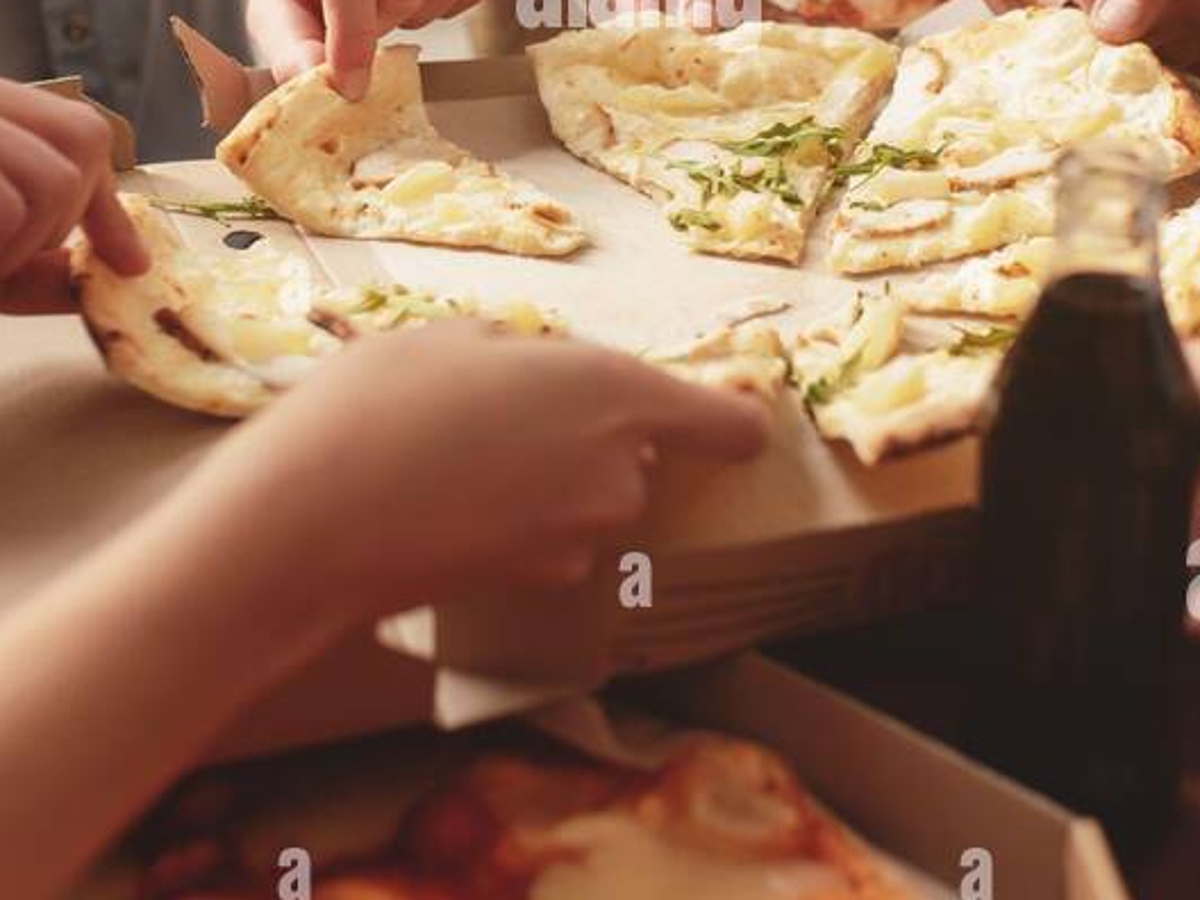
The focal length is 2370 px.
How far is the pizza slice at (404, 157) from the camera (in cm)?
124.5
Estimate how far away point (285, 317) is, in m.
1.087
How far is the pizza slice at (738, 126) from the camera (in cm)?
134.3
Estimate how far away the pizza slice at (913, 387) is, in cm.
100.7
